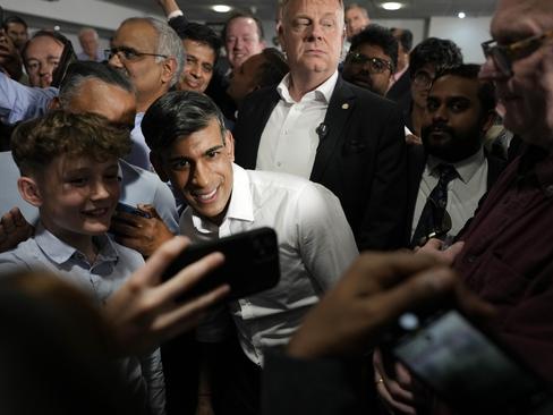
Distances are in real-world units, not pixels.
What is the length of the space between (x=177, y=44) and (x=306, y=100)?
0.79 meters

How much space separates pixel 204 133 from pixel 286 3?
933 millimetres

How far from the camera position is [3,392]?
378 millimetres

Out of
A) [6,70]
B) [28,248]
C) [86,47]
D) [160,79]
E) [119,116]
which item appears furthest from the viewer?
[86,47]

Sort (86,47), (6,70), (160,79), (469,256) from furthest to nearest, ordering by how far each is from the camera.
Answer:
(86,47)
(6,70)
(160,79)
(469,256)

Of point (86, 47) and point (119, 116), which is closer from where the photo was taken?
point (119, 116)

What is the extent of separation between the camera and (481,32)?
11.8m

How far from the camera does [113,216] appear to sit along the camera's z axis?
1845 millimetres

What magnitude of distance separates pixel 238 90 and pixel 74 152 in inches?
63.9

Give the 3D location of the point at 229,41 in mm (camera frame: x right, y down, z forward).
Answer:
(-374, -1318, 4471)

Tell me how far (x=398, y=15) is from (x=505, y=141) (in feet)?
32.8

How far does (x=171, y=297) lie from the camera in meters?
0.81

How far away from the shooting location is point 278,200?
1.75 meters

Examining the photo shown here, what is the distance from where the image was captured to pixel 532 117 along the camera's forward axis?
114cm

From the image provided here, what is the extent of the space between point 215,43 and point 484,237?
9.40ft

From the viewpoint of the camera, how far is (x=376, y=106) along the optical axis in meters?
2.21

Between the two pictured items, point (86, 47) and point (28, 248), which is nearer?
point (28, 248)

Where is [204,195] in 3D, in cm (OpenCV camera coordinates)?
(-22, -4, 174)

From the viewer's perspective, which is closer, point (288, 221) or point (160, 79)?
point (288, 221)

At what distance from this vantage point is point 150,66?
2582 mm

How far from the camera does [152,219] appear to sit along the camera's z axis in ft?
6.01

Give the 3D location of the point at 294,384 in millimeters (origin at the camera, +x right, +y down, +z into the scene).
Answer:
(24, 242, 770)

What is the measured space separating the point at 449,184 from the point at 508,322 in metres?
1.37
